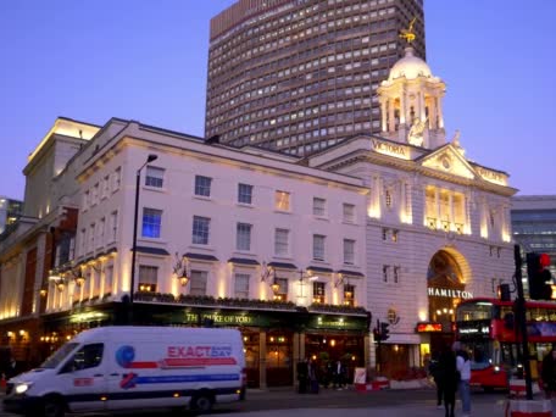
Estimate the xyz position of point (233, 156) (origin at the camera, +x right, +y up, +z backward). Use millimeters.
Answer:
(-2746, 3196, -37215)

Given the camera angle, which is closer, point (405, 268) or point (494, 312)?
point (494, 312)

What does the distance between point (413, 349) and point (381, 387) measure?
436 inches

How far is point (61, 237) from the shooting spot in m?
41.9

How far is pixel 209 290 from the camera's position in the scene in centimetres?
3451

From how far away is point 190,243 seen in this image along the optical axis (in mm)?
34495

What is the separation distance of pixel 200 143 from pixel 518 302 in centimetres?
2618

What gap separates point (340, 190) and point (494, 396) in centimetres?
1856

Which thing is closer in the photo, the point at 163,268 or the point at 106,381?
the point at 106,381

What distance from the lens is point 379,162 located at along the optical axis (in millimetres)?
45049

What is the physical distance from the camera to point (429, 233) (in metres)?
46.8

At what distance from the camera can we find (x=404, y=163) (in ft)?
151

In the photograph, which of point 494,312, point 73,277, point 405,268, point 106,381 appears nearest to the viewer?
point 106,381

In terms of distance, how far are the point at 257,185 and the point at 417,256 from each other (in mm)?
14925

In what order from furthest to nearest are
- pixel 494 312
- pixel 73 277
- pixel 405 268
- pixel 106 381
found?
pixel 405 268, pixel 73 277, pixel 494 312, pixel 106 381

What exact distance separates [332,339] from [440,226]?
1482 centimetres

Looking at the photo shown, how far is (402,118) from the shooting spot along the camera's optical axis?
180ft

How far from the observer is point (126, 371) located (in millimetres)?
18202

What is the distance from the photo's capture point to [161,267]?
33.1 metres

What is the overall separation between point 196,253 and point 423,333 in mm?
19020

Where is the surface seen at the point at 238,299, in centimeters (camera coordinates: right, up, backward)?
(-229, -524, -3481)

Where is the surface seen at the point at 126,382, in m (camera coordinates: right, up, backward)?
(-4.57, -5.23, -18.14)

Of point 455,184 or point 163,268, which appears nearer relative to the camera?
point 163,268
